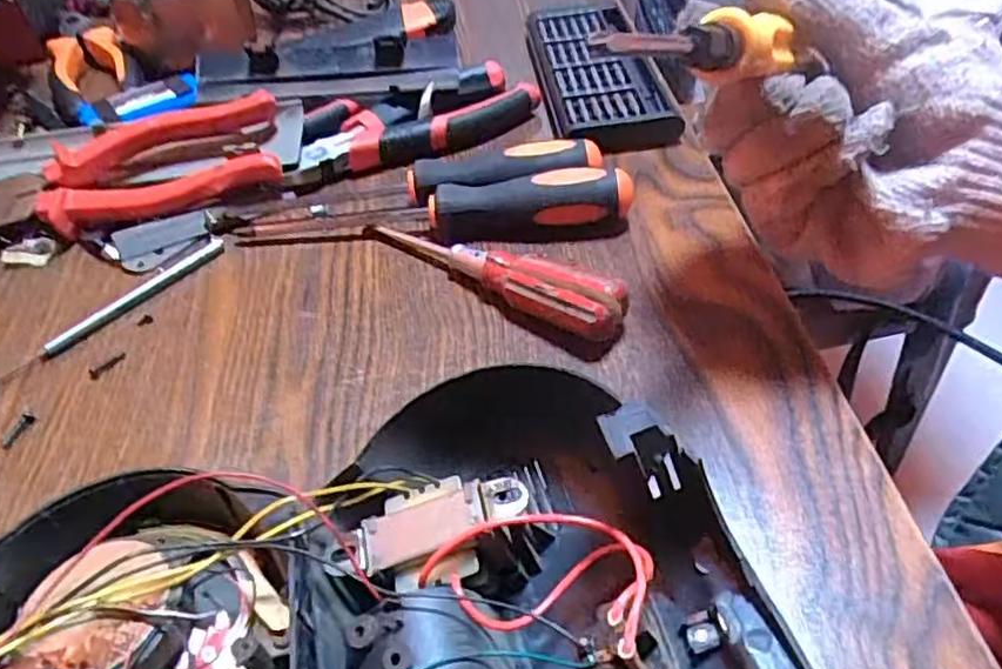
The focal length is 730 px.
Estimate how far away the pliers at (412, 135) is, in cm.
42.1
